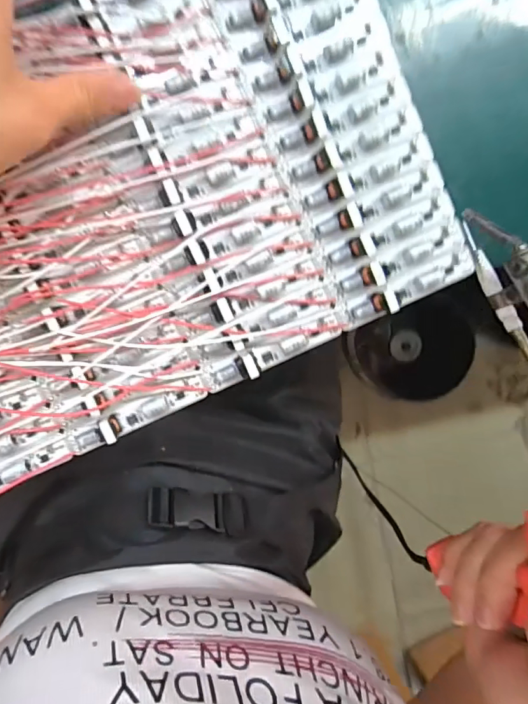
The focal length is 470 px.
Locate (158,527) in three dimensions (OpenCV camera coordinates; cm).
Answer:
(-7.6, 12.3, 32.8)

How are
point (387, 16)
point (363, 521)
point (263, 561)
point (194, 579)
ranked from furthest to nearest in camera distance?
point (363, 521), point (263, 561), point (194, 579), point (387, 16)

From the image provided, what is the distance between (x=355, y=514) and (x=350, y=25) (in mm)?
1059

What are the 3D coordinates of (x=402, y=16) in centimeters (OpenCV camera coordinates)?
(6.6, -16.4, 22.8)

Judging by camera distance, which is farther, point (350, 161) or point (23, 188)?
point (350, 161)

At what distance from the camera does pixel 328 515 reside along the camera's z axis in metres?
0.440

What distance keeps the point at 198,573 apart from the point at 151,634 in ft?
0.299

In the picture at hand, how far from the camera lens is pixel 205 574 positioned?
12.80 inches

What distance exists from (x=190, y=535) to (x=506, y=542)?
19.5cm

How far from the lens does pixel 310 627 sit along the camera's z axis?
0.269 metres

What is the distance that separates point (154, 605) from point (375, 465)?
898mm

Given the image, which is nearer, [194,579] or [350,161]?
[350,161]

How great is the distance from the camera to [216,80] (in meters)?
0.214

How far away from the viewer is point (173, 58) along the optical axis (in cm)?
20.7

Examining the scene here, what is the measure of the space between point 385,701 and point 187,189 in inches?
10.91

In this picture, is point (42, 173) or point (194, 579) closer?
point (42, 173)

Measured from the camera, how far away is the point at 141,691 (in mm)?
207

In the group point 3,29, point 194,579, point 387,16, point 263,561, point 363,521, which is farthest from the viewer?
point 363,521

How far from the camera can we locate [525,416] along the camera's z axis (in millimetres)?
1144

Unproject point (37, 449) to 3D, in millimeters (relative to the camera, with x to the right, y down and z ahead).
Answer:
(-116, 49, 226)

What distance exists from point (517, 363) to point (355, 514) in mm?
489

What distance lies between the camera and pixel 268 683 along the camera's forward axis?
0.757ft

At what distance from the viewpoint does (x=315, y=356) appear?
443 millimetres
